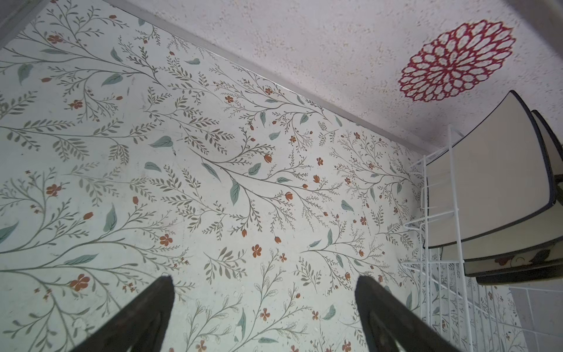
farther from camera (the spot at pixel 185,118 vs the spot at pixel 318,121):
The spot at pixel 318,121
lens-to-spot at pixel 353,309 distance:
0.330 meters
depth of the spot at pixel 339,195:
0.397 meters
viewer distance to the spot at pixel 48,305:
0.203 meters
Euclidean distance the spot at pixel 48,305 to the spot at pixel 339,195:
0.429 meters
distance camera to the spot at pixel 37,86:
0.262 meters
